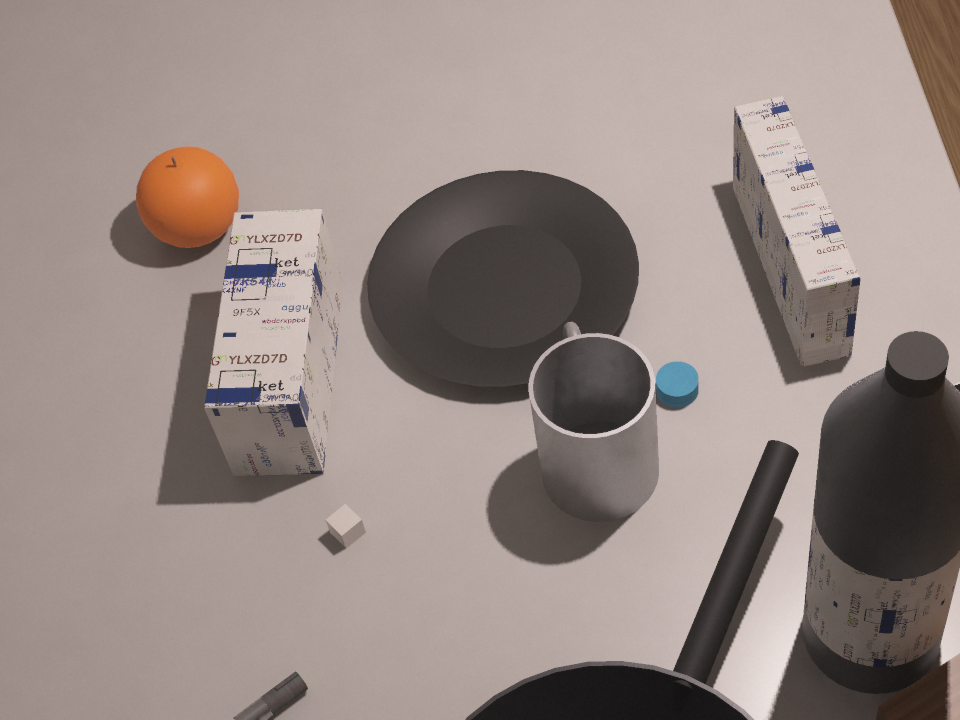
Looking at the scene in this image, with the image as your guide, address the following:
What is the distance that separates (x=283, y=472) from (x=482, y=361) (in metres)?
0.165

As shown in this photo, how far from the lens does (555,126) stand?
1397 millimetres

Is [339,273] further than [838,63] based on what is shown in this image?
No

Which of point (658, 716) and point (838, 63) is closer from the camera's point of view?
point (658, 716)

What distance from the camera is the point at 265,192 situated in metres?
1.391

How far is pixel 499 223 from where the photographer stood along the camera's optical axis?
4.394ft

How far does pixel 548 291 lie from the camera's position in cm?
129.7

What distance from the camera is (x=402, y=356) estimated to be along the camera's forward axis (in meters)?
1.259

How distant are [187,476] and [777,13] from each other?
62.7 cm

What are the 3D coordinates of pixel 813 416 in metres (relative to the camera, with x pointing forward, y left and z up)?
(1.213, -0.235, -0.040)

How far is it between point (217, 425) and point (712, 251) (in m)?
0.399

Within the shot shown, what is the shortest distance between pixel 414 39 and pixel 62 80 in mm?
308

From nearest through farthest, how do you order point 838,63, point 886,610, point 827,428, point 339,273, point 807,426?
1. point 827,428
2. point 886,610
3. point 807,426
4. point 339,273
5. point 838,63

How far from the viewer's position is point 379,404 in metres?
1.259

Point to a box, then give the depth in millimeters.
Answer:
[794,232], 1190 millimeters

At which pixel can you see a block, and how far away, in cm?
(345,526), 118.2 cm

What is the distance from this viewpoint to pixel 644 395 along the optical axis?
3.807 feet

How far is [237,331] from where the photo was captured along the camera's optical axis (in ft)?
3.929

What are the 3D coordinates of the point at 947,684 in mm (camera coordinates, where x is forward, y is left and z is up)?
(1042, -283, -197)
